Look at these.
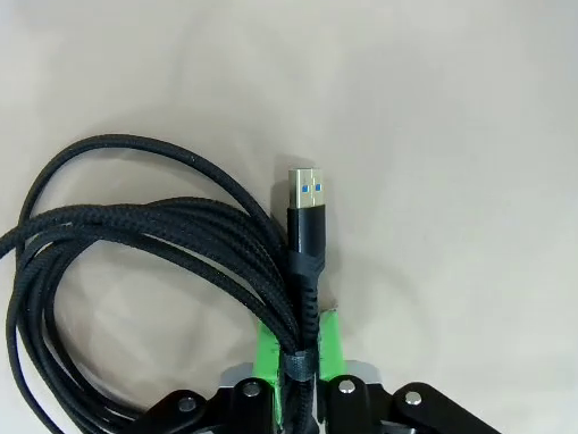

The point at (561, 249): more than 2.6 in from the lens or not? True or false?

True

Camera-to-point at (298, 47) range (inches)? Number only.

4.9

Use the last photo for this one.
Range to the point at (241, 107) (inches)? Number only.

5.1

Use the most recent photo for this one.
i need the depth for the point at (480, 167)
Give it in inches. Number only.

5.4

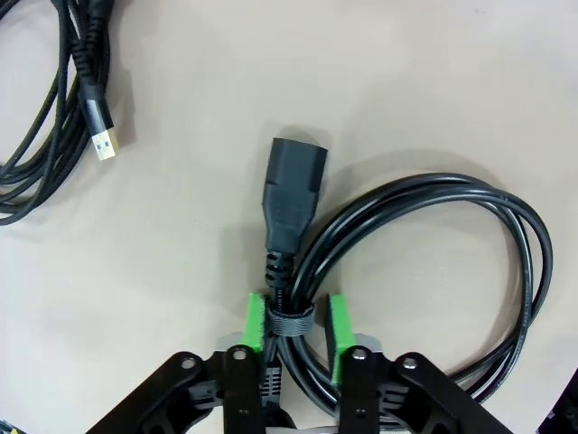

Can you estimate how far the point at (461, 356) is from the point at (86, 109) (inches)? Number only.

9.2

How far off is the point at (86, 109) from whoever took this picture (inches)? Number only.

4.6

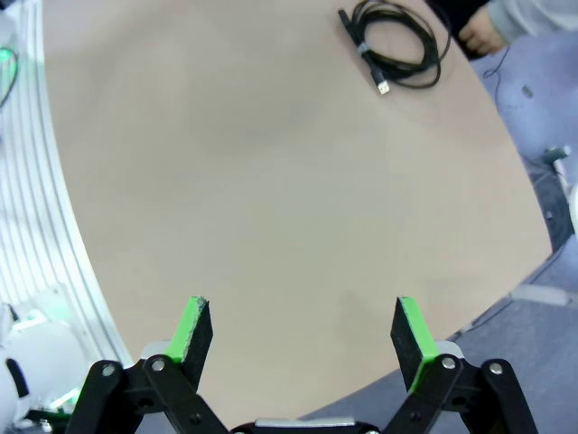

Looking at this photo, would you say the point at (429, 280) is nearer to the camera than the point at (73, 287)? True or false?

True

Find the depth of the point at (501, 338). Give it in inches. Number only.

48.9

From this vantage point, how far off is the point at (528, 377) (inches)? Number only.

48.7

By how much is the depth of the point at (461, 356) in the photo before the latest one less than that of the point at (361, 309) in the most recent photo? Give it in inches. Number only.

7.9

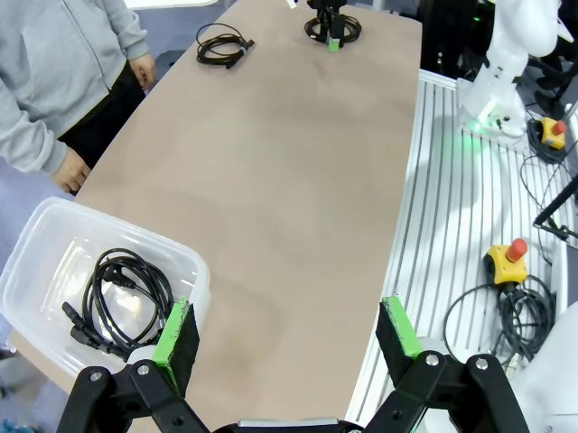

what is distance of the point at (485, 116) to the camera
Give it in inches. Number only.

30.2

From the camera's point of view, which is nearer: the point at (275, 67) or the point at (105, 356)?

point at (105, 356)

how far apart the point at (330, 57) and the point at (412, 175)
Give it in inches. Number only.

13.7

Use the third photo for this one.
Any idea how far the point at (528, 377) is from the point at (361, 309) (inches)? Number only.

62.5

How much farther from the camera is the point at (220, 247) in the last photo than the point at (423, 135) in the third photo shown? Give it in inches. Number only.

4.7

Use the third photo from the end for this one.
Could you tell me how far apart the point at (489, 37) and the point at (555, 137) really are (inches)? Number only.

2.5

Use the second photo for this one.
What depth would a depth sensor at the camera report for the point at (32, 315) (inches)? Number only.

6.5

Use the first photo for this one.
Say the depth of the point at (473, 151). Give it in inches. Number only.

5.3

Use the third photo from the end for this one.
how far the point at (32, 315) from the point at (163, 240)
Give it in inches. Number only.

5.0

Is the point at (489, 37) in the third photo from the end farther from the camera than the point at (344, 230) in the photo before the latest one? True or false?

False

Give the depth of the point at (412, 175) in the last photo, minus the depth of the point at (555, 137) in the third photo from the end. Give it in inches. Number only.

23.8

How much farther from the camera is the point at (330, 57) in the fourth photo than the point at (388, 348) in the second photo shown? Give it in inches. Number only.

21.9

